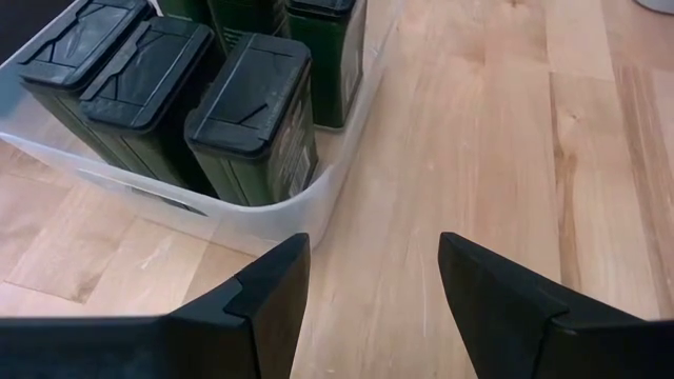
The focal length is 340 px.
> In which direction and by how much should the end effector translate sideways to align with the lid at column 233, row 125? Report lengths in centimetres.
5 centimetres to the left
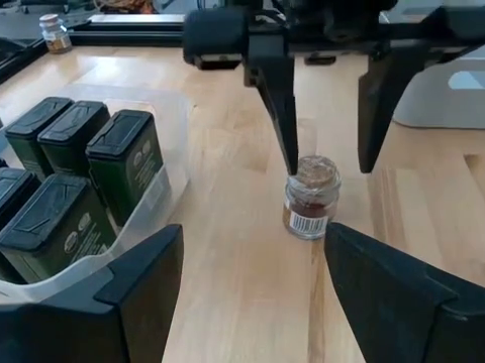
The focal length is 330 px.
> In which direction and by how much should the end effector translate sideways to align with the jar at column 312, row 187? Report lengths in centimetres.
5 centimetres to the right
